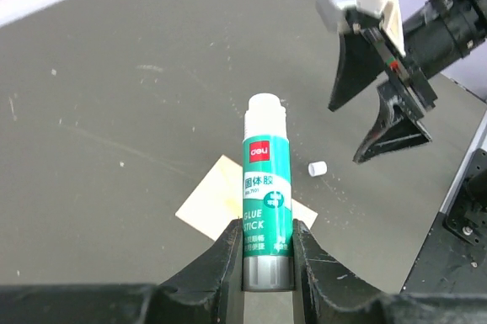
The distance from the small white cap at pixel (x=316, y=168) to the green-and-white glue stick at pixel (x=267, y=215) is 0.371 m.
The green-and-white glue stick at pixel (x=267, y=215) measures 0.019 m across.
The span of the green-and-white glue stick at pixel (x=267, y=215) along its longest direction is 0.083 m.
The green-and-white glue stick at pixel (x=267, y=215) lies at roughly 0.125 m from the camera.
